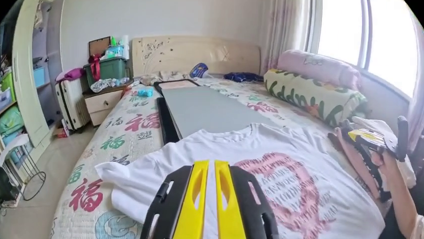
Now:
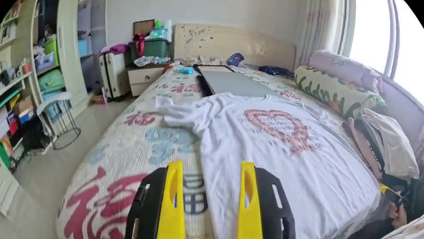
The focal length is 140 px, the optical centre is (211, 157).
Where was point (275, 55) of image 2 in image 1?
[240, 60]
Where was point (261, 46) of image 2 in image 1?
[225, 52]
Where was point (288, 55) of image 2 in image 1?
[253, 58]
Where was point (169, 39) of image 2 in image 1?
[127, 57]
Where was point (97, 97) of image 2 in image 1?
[59, 131]
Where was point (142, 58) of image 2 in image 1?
[99, 82]
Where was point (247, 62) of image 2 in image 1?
[211, 71]
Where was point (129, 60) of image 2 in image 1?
[85, 86]
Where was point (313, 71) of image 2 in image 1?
[284, 75]
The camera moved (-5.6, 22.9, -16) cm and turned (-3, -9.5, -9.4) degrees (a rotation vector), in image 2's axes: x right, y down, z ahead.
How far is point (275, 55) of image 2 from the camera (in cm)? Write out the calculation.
Same point in image 1: (240, 60)
Lens distortion: too large to triangulate
Estimated depth ~ 258.1 cm
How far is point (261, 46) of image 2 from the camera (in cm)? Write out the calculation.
Same point in image 1: (225, 52)
Lens distortion: too large to triangulate
Estimated depth ~ 246.5 cm
